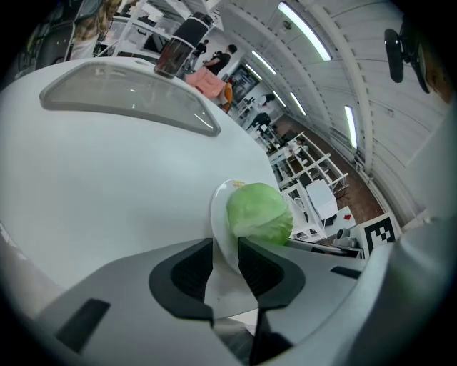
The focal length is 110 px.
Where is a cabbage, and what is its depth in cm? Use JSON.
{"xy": [258, 212], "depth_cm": 11.4}
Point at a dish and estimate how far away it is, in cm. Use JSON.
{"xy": [218, 214], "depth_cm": 13.0}
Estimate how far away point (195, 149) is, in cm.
17.1
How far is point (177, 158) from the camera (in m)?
0.136
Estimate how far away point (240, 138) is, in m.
0.393
